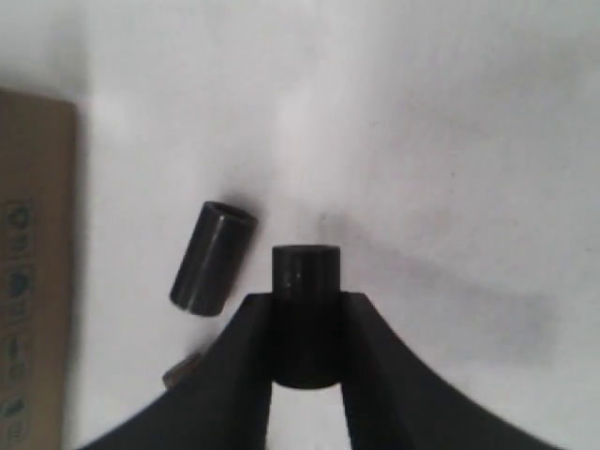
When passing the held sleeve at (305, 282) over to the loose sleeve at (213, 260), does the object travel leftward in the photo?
yes
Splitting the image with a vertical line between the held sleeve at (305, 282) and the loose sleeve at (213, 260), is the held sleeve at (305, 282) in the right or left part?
right
